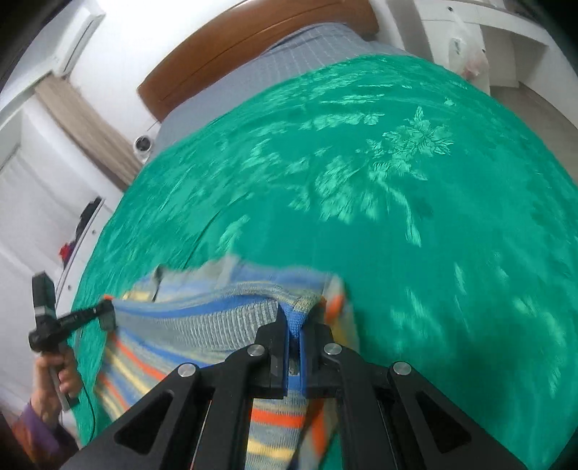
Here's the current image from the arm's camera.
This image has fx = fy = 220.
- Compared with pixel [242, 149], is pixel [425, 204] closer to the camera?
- yes
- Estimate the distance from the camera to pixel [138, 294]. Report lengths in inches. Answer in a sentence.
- From the look of it, pixel [138, 294] is 11.5 inches from the camera.
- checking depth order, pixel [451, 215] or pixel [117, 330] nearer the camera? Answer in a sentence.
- Of pixel [117, 330] and pixel [451, 215], the one nearer the lens is pixel [451, 215].
